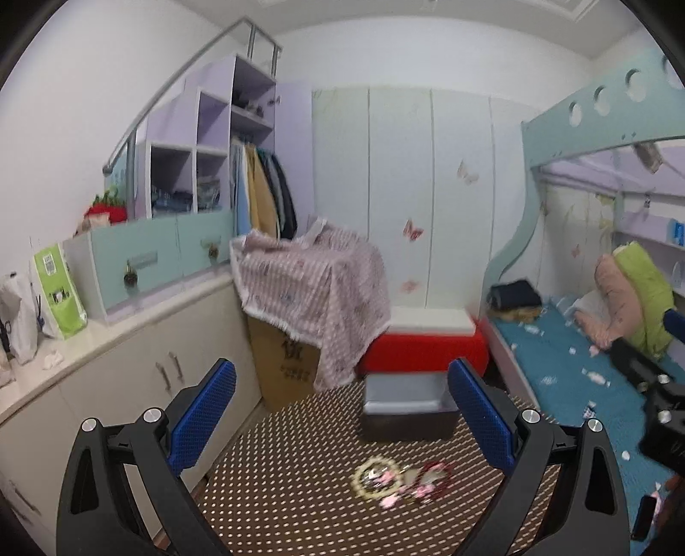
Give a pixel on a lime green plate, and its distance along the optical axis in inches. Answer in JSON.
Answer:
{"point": null, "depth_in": null}
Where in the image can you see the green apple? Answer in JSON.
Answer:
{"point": null}
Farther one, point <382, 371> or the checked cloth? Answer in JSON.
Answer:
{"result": "point <382, 371>"}
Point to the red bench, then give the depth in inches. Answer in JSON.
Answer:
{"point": [424, 351], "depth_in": 56.1}
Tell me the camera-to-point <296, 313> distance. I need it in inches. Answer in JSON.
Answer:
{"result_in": 40.0}
